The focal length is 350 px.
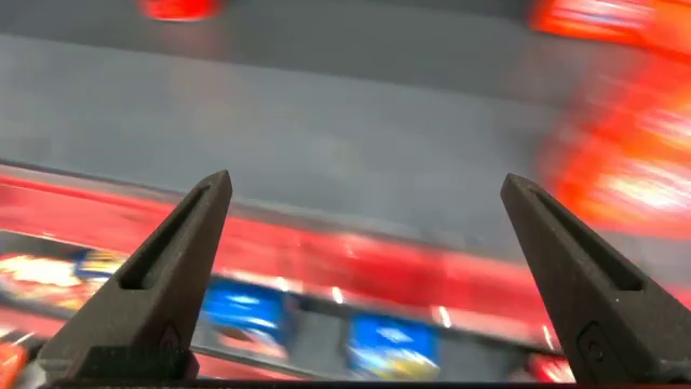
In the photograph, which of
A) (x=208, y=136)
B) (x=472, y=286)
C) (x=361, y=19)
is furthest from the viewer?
(x=361, y=19)

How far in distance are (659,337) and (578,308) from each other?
1.7 centimetres

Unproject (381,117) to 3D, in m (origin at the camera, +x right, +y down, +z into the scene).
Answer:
(0.026, -0.053, 0.245)

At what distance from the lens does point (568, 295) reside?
0.284 feet

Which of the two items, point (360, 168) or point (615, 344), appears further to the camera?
point (360, 168)

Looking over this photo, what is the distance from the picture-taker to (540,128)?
238 mm

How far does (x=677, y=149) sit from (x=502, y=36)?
0.641 ft

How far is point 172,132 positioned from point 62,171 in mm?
66

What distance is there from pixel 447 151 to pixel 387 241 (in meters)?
0.078

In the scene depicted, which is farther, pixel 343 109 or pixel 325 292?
pixel 343 109

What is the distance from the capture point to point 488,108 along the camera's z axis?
251mm

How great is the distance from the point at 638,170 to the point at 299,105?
20.0 cm

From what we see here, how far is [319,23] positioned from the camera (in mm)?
323

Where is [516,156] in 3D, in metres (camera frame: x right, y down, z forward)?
(0.109, -0.024, 0.222)

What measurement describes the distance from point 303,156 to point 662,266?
0.200 metres

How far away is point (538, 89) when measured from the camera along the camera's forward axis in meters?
0.265

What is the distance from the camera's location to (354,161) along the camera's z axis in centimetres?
22.0

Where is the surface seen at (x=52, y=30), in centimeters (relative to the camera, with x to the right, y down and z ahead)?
(-26.2, -14.7, 31.6)

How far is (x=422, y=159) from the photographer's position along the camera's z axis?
0.220 meters

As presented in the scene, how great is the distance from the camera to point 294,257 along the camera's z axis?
0.197 m

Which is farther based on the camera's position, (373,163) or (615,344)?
(373,163)

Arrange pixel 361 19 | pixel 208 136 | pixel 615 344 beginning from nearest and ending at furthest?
pixel 615 344 < pixel 208 136 < pixel 361 19

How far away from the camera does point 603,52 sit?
0.305m
